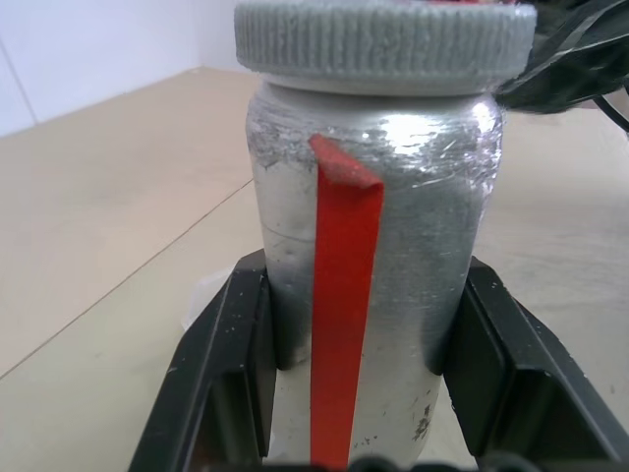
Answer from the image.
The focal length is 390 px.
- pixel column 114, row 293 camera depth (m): 0.260
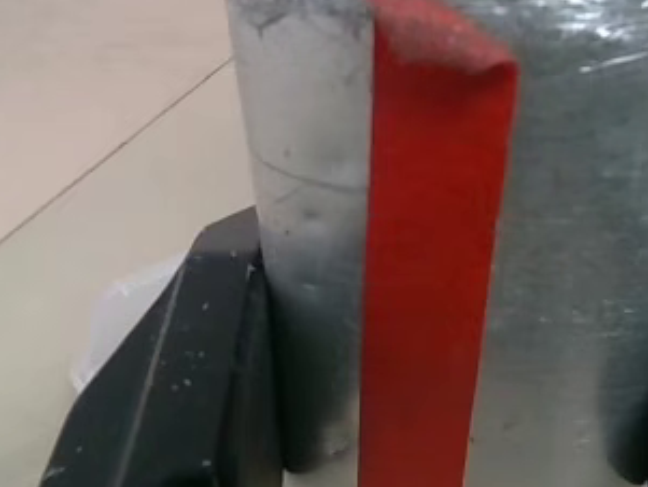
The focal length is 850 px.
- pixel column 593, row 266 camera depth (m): 0.062
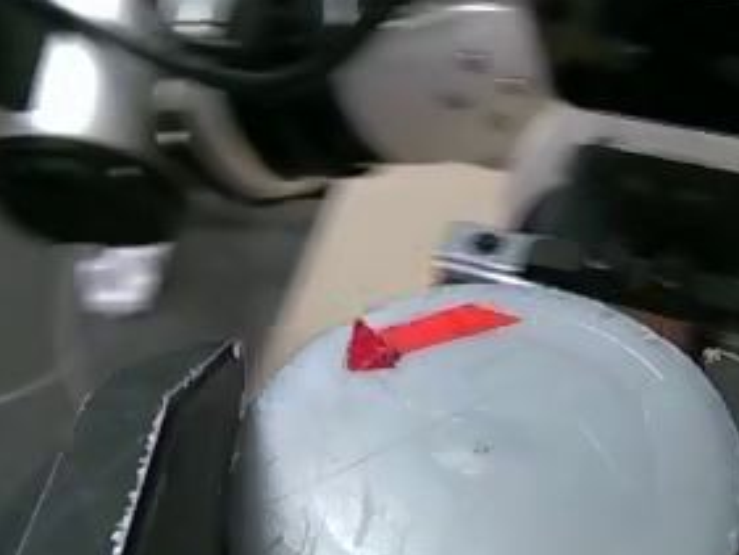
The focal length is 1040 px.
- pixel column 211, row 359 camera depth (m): 0.090
